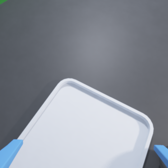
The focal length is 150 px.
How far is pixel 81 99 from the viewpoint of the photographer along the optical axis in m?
0.377

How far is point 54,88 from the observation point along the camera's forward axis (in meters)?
0.393

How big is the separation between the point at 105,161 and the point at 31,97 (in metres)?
0.231

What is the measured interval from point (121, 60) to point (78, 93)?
174mm

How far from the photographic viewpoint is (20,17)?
526 mm

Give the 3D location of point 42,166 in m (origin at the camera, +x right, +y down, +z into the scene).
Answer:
(-0.085, 0.169, 0.300)

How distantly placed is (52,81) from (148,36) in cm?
35.5

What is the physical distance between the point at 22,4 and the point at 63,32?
224mm

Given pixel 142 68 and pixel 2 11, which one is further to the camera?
pixel 2 11

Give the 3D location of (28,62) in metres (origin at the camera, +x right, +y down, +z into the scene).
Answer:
(-0.164, -0.064, 0.431)

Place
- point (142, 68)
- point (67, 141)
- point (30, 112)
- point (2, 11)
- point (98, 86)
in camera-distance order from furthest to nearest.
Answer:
point (2, 11) → point (142, 68) → point (98, 86) → point (30, 112) → point (67, 141)

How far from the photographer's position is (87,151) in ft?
1.042

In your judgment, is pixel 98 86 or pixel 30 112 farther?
pixel 98 86

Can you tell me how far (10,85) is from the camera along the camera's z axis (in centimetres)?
39.0

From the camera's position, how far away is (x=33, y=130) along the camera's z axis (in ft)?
1.096

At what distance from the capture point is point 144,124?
0.353m

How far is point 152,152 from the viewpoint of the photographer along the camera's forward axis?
1.070 ft
